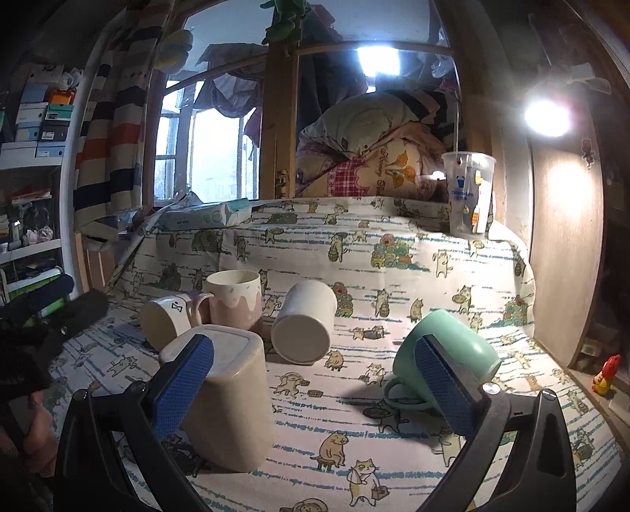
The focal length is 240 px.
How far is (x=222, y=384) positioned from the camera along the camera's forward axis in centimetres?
11.4

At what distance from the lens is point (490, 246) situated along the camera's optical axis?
1.230 feet

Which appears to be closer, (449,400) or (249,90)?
(449,400)

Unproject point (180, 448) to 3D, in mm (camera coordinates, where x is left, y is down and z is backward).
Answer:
(117, 159, -141)

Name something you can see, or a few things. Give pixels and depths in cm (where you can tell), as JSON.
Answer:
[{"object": "beige cup", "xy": [232, 398], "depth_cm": 11.9}, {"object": "wooden panel", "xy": [567, 244]}, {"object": "clear plastic tumbler", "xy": [469, 193]}, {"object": "green mug", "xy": [465, 355], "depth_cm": 17.5}, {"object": "small figurine", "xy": [606, 374]}, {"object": "lamp", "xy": [547, 116]}]

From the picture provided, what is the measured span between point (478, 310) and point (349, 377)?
0.942 ft

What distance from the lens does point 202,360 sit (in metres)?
0.094

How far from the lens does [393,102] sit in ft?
1.686

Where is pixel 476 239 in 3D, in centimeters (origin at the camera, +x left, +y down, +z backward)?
(-30.2, -5.1, -38.1)

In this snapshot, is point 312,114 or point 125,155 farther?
point 312,114

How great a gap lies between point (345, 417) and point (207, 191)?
199.6 centimetres

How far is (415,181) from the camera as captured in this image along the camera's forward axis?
0.558 metres

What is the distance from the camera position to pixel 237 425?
12.3 centimetres

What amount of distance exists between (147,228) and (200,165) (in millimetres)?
1500

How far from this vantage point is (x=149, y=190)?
663 millimetres

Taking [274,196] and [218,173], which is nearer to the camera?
[274,196]

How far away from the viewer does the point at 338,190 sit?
23.56 inches

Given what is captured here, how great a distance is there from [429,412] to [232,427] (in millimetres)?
187
